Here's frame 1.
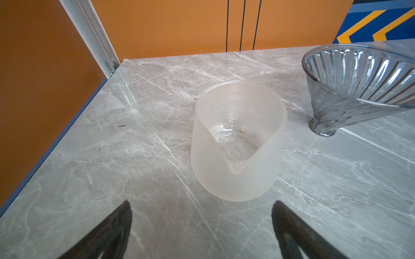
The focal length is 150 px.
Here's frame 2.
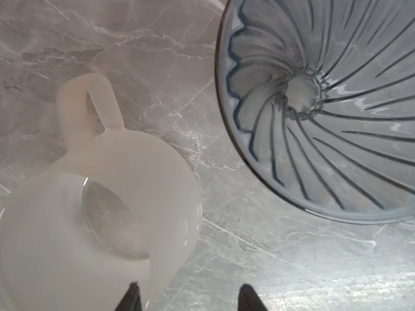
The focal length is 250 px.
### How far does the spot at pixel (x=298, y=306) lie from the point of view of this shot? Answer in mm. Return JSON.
{"value_mm": 190}

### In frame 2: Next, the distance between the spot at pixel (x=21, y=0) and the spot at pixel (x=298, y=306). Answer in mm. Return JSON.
{"value_mm": 295}

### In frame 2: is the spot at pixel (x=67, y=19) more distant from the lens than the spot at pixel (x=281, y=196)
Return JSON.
{"value": true}

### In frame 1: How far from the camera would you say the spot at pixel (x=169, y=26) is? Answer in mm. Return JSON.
{"value_mm": 370}

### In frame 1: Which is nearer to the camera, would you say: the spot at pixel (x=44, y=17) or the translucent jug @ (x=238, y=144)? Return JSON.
{"value": "translucent jug @ (x=238, y=144)"}

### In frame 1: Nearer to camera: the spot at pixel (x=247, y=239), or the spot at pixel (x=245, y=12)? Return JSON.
{"value": "spot at pixel (x=247, y=239)"}

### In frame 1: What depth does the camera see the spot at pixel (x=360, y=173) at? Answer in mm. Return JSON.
{"value_mm": 163}

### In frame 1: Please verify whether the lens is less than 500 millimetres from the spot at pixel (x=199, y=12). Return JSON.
{"value": true}

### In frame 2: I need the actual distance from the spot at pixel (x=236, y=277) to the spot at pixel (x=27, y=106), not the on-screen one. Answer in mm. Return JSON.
{"value_mm": 200}

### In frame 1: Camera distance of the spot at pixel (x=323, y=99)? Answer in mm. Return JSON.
{"value_mm": 148}

